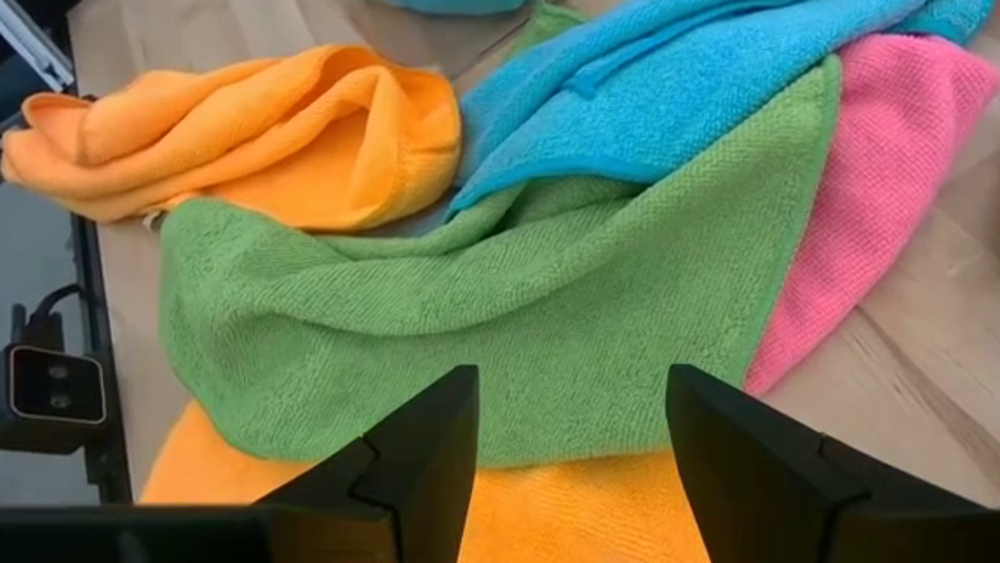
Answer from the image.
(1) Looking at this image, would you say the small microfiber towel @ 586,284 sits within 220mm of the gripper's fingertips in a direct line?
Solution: Yes.
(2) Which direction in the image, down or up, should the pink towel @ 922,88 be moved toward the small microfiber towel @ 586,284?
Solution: Down.
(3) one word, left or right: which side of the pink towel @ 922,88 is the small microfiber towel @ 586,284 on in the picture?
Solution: Left.
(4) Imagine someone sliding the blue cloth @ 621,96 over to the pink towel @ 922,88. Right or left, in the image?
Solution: Right.
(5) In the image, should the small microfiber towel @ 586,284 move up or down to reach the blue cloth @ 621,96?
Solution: Up.
